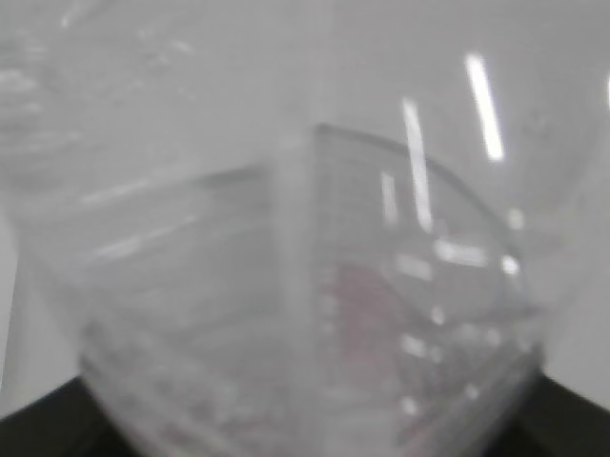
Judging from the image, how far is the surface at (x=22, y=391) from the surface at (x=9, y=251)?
A string stretched from the surface at (x=22, y=391) to the surface at (x=9, y=251) would measure 134 mm.

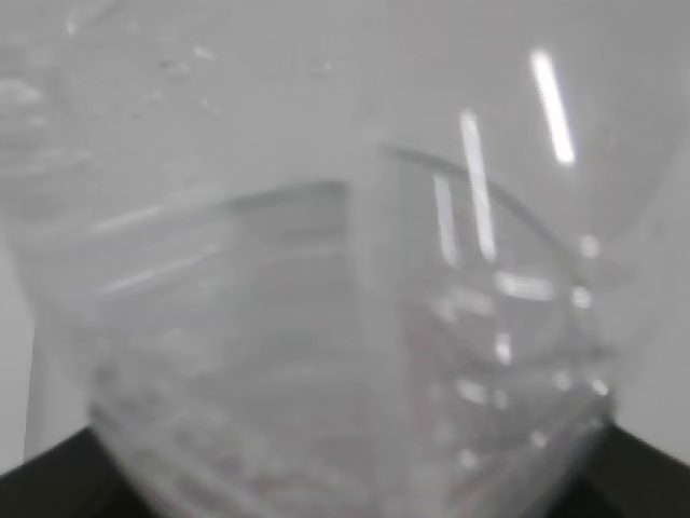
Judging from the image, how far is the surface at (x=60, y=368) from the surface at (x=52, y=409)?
A string stretched from the surface at (x=60, y=368) to the surface at (x=52, y=409) would measure 34 mm.

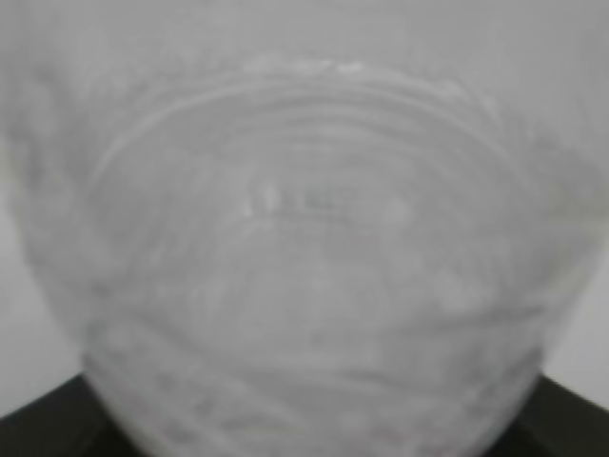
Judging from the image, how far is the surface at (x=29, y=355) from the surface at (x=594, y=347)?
A string stretched from the surface at (x=29, y=355) to the surface at (x=594, y=347) would measure 383 mm.

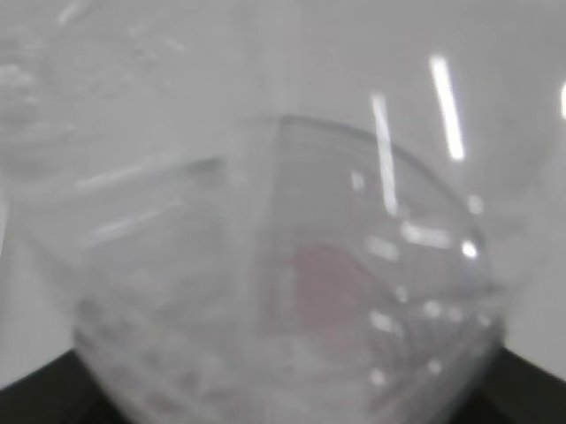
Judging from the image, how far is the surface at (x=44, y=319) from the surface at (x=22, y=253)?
A string stretched from the surface at (x=44, y=319) to the surface at (x=22, y=253) would measure 72 mm.

